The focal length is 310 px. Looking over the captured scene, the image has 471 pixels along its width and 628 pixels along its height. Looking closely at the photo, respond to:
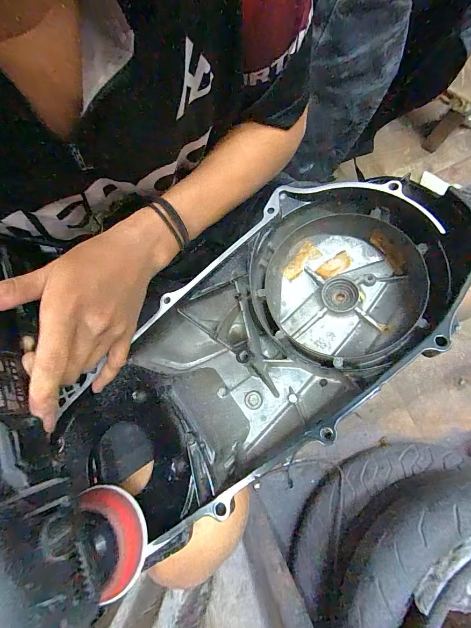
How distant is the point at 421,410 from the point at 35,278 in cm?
79.3

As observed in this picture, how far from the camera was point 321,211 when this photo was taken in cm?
31.2

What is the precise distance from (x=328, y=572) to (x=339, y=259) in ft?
1.798

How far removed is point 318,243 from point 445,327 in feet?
0.524

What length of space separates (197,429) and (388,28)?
0.522 metres

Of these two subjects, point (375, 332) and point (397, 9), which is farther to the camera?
point (397, 9)

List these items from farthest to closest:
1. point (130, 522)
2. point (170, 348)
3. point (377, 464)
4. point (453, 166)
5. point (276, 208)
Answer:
point (453, 166)
point (377, 464)
point (170, 348)
point (276, 208)
point (130, 522)

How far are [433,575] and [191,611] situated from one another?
288 mm

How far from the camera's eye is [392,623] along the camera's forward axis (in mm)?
386

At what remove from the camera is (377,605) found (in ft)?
1.304

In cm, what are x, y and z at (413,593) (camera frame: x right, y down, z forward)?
(21.7, 33.8, 38.4)

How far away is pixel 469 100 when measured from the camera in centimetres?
62.6

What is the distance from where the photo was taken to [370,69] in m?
0.401

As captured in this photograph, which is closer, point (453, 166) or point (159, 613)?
point (159, 613)

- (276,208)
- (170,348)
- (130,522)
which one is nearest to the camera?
(130,522)

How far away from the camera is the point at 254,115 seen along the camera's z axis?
286 mm

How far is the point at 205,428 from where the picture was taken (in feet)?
0.915

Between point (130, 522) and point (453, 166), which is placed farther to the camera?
point (453, 166)

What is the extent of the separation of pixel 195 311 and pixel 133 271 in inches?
2.99

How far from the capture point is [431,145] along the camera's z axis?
2.631 ft

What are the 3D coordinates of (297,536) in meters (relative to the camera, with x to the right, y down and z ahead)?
(0.125, 0.444, 0.640)

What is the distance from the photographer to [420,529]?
40.8 cm

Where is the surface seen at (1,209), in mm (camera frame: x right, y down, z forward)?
(-181, -82, 245)
